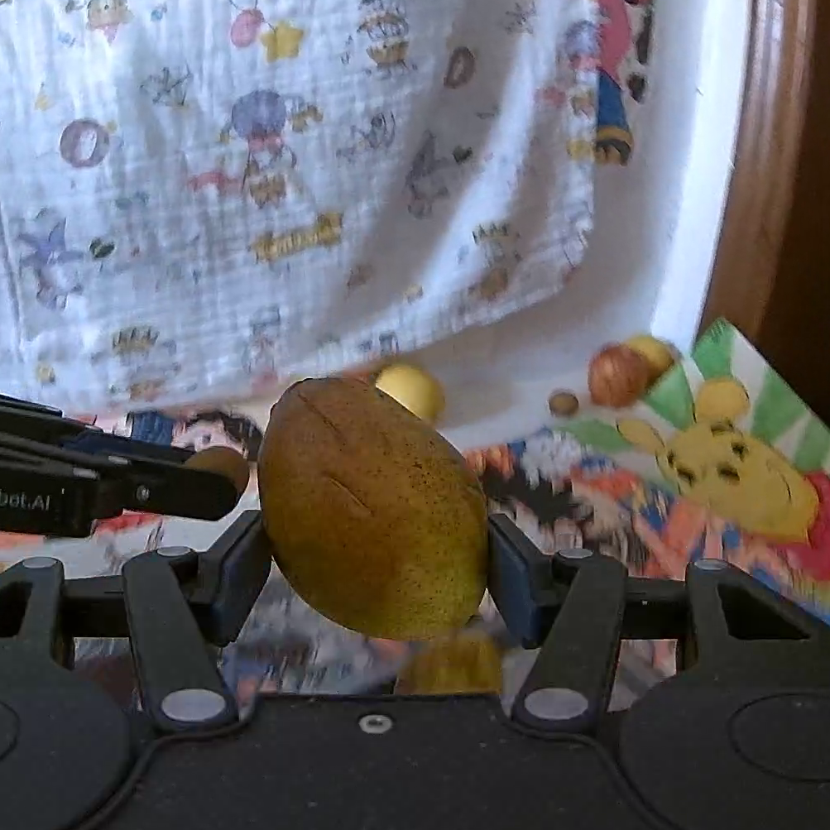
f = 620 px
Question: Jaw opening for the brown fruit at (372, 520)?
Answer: Best guess: 4.7cm.

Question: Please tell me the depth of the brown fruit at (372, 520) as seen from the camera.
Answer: 12.0cm or so.

